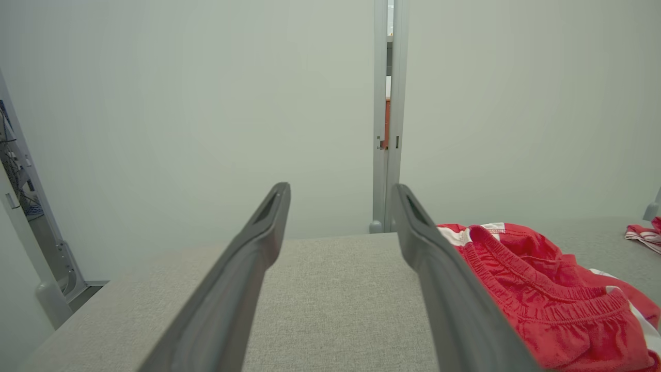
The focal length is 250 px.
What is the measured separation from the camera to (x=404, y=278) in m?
0.343

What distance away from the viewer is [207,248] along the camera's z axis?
459 millimetres

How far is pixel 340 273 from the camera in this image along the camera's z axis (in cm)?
36.2

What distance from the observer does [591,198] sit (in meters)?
0.795

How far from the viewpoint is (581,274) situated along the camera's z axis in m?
0.297

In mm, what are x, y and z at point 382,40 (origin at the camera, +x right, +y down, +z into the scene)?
(130, -343, 616)

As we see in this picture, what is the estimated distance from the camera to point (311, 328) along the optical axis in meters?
0.277

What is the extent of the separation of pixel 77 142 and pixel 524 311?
998 mm

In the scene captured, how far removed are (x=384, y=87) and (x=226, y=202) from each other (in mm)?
548

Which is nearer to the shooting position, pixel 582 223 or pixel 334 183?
pixel 582 223

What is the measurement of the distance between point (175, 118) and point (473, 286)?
0.754 metres

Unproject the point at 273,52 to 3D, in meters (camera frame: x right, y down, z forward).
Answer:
(-0.140, -0.310, 0.611)

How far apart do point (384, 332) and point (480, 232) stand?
167 millimetres

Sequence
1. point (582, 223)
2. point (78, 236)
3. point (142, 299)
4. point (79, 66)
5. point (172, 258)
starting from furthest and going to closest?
point (78, 236) → point (79, 66) → point (582, 223) → point (172, 258) → point (142, 299)

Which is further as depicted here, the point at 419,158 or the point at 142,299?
the point at 419,158

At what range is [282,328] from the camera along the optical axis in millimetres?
279

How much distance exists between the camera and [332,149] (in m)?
0.696

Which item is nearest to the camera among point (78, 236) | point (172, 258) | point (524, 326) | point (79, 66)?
point (524, 326)

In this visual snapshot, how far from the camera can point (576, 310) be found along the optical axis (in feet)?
0.714

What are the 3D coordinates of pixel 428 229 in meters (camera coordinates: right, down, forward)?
(0.033, 0.017, 0.084)

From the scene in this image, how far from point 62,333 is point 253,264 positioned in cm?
43.2

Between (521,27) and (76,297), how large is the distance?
154.4 cm
